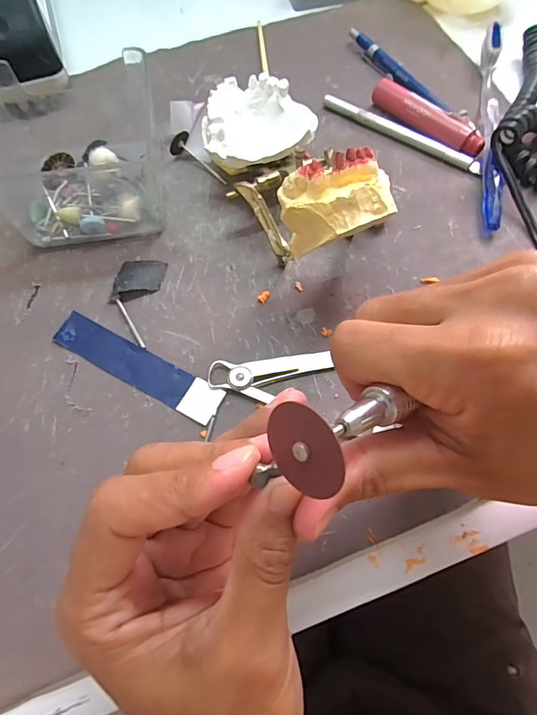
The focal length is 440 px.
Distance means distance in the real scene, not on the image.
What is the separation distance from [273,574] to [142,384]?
0.14 m

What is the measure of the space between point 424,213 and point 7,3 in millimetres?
298

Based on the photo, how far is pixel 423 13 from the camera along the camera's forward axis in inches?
14.76

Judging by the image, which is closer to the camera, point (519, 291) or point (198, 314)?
point (519, 291)

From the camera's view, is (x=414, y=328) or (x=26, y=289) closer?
(x=414, y=328)

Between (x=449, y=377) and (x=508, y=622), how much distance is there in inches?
17.01

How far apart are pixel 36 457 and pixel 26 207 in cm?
15.6

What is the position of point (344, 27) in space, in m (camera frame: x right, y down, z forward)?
(0.063, -0.275, 0.370)

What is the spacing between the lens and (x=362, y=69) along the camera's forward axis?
34.7 cm

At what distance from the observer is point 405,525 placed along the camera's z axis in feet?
0.69

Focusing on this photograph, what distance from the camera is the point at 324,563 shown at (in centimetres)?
20.5

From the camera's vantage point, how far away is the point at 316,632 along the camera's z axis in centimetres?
49.9

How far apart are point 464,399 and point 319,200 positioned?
11.9cm

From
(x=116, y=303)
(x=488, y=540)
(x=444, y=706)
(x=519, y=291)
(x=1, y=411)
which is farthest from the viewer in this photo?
(x=444, y=706)

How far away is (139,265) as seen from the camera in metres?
0.27

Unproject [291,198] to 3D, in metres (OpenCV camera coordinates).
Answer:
(0.011, -0.076, 0.211)

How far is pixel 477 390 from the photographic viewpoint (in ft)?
0.39

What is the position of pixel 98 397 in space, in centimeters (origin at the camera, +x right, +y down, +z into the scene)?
(-9.1, 2.1, 23.8)

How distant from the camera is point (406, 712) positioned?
15.28 inches

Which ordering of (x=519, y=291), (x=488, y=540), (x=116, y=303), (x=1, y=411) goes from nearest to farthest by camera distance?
1. (x=519, y=291)
2. (x=488, y=540)
3. (x=1, y=411)
4. (x=116, y=303)

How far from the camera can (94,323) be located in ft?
0.83

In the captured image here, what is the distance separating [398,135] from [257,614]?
1.010 ft

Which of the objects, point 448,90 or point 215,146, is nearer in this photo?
point 215,146
